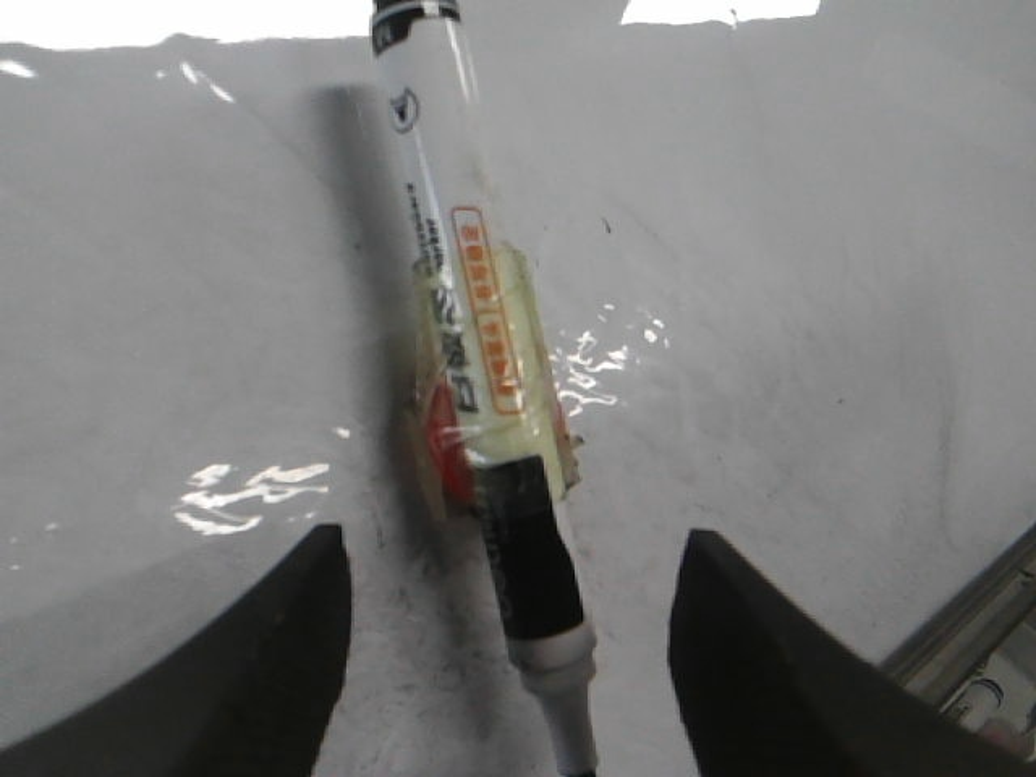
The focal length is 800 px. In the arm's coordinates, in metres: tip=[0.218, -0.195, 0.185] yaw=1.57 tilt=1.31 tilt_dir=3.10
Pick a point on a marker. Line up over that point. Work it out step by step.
Marker: at (491, 416)
Where the gripper would land: (501, 634)
Gap right in the image ≈ -0.006 m
Gap up in the image ≈ 0.021 m
Image right, in the arm's axes = (cos(yaw), sin(yaw)) = (cos(1.57), sin(1.57)) = (0.001, 1.000)
Image up, in the arm's axes = (-sin(yaw), cos(yaw)) = (-1.000, 0.001)
Move = gap right · image right + gap up · image up = -0.006 · (0.001, 1.000) + 0.021 · (-1.000, 0.001) = (-0.021, -0.006) m
New position = tip + move = (0.218, -0.195) + (-0.021, -0.006) = (0.197, -0.201) m
Length of the move = √((-0.021)² + (-0.006)²) = 0.022 m
Lined up before moving (within 0.02 m)? 0.022 ≥ 0.02, so no
